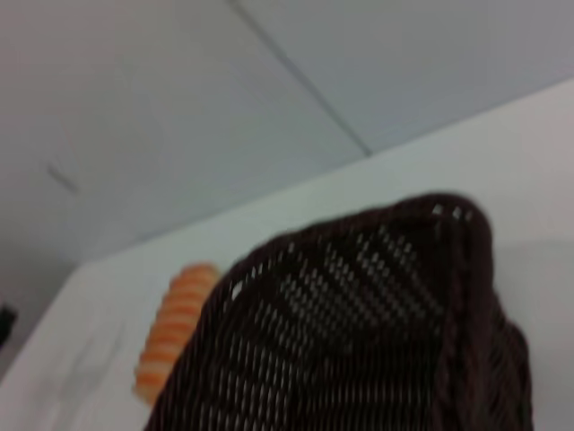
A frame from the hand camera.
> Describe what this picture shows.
A blurry, tilted view shows a dark brown, mesh-like object in the foreground, with an orange ridged object that looks like a long bread to its left on a white surface, and pale grey panels behind.
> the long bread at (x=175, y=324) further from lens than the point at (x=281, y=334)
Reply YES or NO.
YES
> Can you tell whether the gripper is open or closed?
No, the gripper's fingers can't be made out in this photo, so I can't tell.
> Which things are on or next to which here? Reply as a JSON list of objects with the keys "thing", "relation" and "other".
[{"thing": "orange ridged object", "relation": "on", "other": "white surface"}, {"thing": "orange ridged object", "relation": "next to", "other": "dark mesh-like object"}]
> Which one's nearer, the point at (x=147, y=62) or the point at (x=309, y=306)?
The point at (x=309, y=306)
